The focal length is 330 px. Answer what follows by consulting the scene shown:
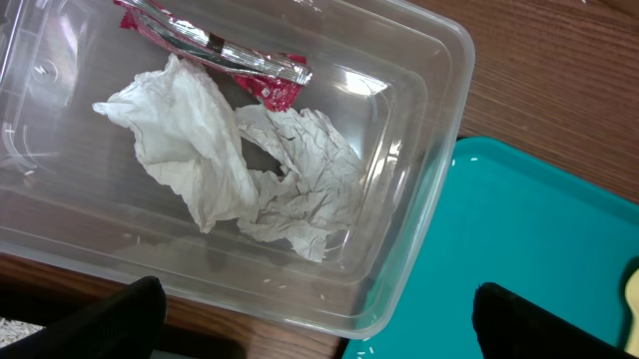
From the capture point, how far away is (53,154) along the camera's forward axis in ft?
0.829

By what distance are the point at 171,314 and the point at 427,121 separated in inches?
10.90

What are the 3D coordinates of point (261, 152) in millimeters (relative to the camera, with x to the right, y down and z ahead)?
(-46, -22, 253)

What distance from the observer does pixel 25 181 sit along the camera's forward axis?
0.252 m

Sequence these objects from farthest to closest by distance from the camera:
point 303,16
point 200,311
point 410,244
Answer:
point 200,311
point 303,16
point 410,244

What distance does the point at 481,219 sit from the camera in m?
0.293

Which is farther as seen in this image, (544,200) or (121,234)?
(544,200)

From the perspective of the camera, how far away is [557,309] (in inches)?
12.08

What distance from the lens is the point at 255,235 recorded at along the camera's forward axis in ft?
0.846

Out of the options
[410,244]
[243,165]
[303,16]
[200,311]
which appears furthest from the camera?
[200,311]

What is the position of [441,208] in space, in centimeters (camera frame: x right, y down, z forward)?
(10.8, 2.5, 28.8)

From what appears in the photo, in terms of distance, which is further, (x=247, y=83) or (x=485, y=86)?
(x=485, y=86)

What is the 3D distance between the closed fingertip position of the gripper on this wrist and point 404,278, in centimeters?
10.1

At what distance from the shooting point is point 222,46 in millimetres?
208

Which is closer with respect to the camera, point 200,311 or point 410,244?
point 410,244

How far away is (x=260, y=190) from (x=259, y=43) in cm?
12.2

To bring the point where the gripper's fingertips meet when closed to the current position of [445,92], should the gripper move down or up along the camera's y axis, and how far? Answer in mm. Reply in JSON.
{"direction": "up", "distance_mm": 84}

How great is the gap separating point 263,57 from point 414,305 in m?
0.245

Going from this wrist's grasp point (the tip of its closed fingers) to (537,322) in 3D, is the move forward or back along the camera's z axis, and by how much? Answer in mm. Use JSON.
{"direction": "back", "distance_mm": 26}

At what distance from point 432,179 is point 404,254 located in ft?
0.150

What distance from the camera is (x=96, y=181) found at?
0.258 meters

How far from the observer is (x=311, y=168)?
0.258 m

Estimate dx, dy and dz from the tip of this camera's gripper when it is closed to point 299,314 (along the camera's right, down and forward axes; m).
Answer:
(-0.018, 0.084, 0.189)

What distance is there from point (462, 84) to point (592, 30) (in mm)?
224

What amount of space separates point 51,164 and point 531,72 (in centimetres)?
41.4

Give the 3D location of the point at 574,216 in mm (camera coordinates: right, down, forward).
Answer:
(239, 34, 302)

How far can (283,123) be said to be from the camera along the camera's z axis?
0.253 metres
